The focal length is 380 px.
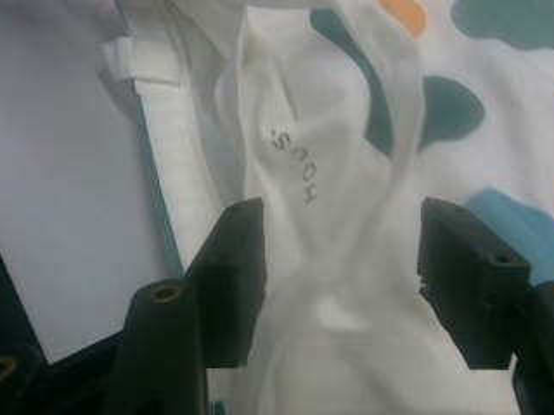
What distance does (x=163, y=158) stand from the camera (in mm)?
201

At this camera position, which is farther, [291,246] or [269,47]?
[269,47]

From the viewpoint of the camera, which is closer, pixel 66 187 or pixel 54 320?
pixel 54 320

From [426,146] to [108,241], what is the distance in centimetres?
17.1

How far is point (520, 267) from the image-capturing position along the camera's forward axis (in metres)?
0.066

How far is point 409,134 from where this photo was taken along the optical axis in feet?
0.628

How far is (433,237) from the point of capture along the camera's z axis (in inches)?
3.50

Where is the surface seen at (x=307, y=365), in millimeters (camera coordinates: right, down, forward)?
(12, 60, 143)

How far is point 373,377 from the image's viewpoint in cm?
13.5

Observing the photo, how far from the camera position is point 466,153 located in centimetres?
19.1

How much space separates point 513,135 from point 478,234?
15.2 cm

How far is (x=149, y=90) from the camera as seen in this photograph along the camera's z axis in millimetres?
218

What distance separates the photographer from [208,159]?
19.9cm

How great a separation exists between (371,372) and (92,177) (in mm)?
175

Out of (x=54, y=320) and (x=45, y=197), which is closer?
(x=54, y=320)

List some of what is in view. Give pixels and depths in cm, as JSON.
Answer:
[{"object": "loose white strap", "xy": [324, 173], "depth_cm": 17.8}]

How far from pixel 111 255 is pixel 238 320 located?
13.9cm

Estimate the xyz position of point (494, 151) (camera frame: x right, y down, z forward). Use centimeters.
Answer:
(11.6, -3.0, 19.1)
